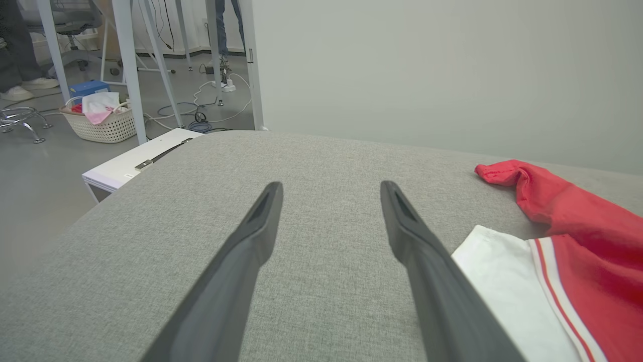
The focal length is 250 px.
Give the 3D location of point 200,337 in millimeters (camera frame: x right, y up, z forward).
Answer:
(-26, -35, 51)

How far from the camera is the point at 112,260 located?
22.1 centimetres

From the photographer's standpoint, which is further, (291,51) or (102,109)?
(102,109)

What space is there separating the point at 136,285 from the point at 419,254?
0.235 m

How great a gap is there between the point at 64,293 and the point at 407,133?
683 mm

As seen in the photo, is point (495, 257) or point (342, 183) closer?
point (495, 257)

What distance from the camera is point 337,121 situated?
68.4 cm

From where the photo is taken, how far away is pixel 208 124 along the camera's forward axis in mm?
1332

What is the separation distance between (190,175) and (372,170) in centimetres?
25.1

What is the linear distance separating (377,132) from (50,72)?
107.22 inches

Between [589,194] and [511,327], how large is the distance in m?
0.183

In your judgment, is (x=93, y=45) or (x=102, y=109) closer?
(x=102, y=109)

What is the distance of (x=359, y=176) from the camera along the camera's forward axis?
0.329 meters

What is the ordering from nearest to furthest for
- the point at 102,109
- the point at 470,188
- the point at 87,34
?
1. the point at 470,188
2. the point at 102,109
3. the point at 87,34

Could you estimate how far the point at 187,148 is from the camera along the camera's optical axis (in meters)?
0.419

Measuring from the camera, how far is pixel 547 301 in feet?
0.622

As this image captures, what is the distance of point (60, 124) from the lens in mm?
1333

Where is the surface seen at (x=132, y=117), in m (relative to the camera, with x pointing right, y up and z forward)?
(-0.901, 0.265, 1.150)

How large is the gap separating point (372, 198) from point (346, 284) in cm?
11.4

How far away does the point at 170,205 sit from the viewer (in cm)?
28.2

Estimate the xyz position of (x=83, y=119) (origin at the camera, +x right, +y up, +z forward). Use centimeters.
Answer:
(-106.1, 23.8, 105.6)

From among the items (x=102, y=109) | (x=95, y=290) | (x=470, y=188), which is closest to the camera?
(x=95, y=290)

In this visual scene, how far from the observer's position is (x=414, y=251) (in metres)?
0.074
